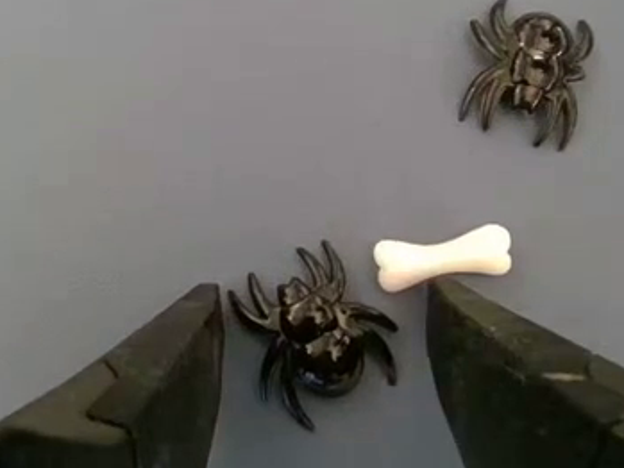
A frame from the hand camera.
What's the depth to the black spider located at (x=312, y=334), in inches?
4.2
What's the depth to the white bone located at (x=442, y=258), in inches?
4.3
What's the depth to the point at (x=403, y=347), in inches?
4.3
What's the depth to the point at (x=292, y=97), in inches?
4.6
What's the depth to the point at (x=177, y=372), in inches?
2.8
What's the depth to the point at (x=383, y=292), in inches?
4.4
